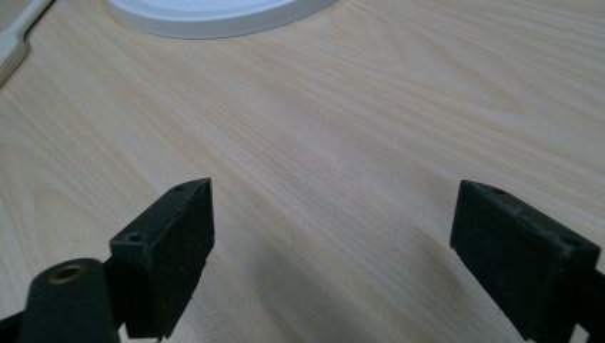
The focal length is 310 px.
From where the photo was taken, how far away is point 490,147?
0.425ft

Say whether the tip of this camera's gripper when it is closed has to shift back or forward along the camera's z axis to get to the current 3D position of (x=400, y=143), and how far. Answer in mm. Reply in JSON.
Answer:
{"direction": "forward", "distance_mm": 23}

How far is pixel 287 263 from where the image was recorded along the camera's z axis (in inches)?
4.50

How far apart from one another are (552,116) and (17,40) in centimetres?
29.9

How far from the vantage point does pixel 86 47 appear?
0.635ft

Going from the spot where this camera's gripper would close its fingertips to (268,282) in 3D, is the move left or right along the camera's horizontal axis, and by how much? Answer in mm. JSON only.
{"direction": "left", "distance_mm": 21}

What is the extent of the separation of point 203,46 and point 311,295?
15.1 cm

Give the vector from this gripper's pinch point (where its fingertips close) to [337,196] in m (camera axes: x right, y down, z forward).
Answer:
(0.005, 0.004, 0.013)

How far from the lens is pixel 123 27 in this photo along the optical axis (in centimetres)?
20.0

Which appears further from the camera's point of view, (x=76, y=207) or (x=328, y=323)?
(x=76, y=207)

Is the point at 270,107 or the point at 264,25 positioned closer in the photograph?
the point at 270,107

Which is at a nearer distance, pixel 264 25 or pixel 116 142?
pixel 116 142

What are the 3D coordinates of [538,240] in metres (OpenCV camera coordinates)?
(0.047, 0.014, 0.061)

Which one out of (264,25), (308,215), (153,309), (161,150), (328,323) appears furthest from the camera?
(264,25)

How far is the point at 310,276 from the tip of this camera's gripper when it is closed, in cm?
3.2

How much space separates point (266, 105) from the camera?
6.06 inches

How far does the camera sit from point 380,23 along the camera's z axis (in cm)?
17.6

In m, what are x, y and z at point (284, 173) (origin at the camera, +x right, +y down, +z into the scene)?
(-0.007, 0.001, 0.133)

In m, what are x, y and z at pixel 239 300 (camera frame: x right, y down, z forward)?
(-0.022, 0.046, 0.109)

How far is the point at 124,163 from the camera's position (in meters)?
0.145

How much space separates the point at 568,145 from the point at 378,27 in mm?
108

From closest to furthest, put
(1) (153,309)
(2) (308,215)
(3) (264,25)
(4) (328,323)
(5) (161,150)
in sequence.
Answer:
(1) (153,309), (4) (328,323), (2) (308,215), (5) (161,150), (3) (264,25)

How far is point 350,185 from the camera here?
0.128 m

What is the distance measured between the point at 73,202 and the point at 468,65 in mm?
197

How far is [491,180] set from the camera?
0.401 ft

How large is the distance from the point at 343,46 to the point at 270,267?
12.3 centimetres

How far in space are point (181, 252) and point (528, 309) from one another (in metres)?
0.076
